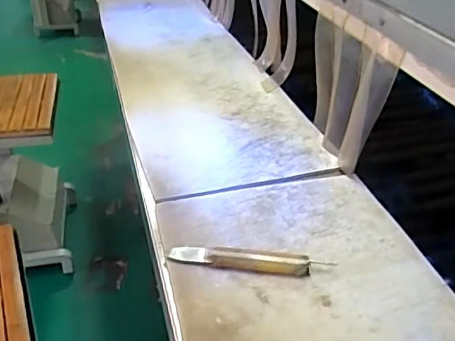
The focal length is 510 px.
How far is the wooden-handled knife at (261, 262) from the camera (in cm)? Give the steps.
Edges: (171, 250), (332, 267)
Actual size parallel to the image plane: about 18.6 cm
Apparent size = sqrt((332 - 171)^2 + (267 - 250)^2) = 162 px
Depth = focal length * actual size / apparent size = 510 * 18.6 / 162 = 58.6 cm
